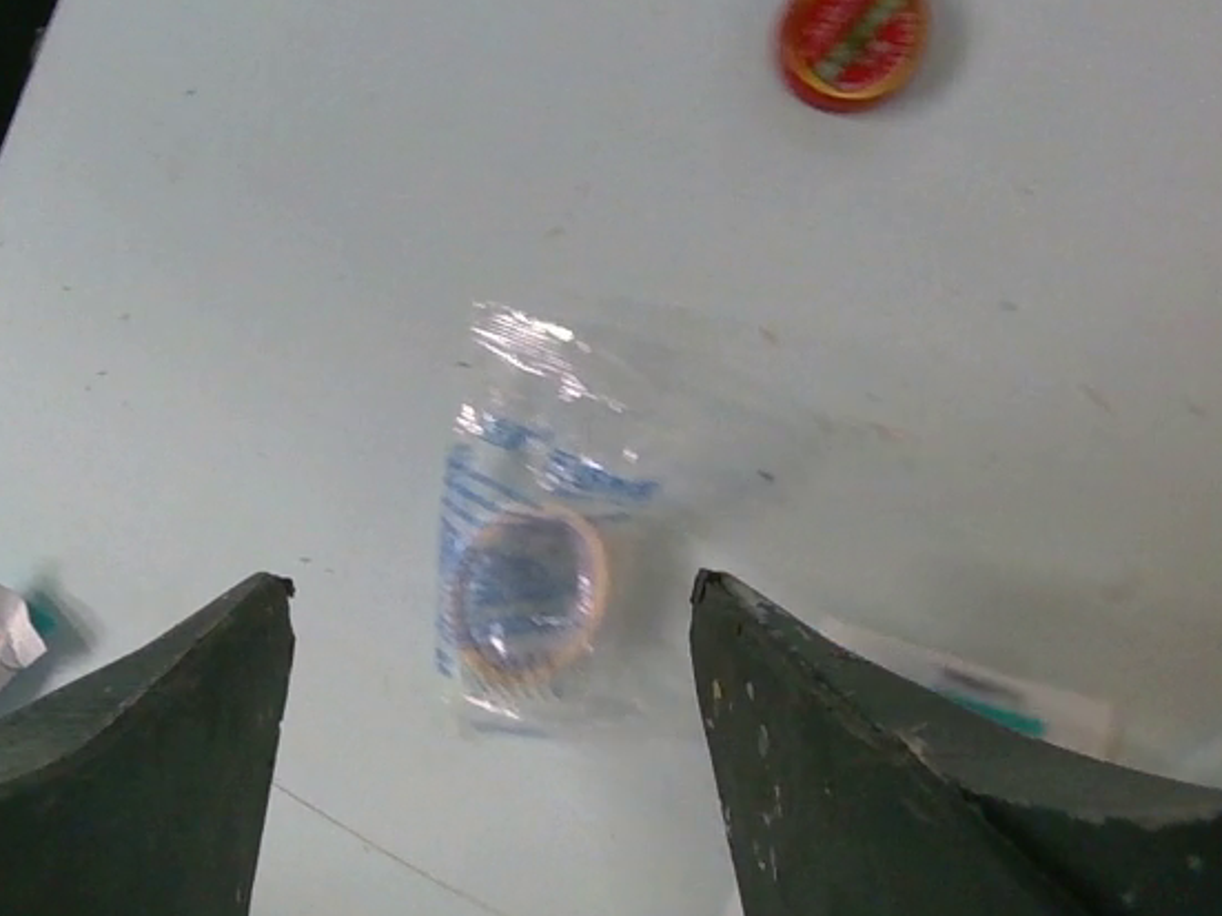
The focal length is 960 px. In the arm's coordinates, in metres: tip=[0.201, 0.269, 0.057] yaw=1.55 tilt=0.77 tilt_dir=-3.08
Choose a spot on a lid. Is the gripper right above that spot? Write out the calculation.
Lid: pixel (852, 29)
Spot straight below the gripper: (508, 540)
Offset right in the image ≈ 0.062 m
Offset up in the image ≈ 0.096 m
Image right, in the arm's axes = (cos(yaw), sin(yaw)) = (cos(1.55), sin(1.55)) = (0.021, 1.000)
Image up, in the arm's axes = (-sin(yaw), cos(yaw)) = (-1.000, 0.021)
Move = offset right × image right + offset up × image up = 0.062 × (0.021, 1.000) + 0.096 × (-1.000, 0.021) = (-0.095, 0.064) m
Target = tip + move = (0.201, 0.269) + (-0.095, 0.064) = (0.106, 0.333) m
Distance to move = √((-0.095)² + 0.064²) = 0.115 m
Lined up (within 0.02 m)? 0.115 ≥ 0.02, so no
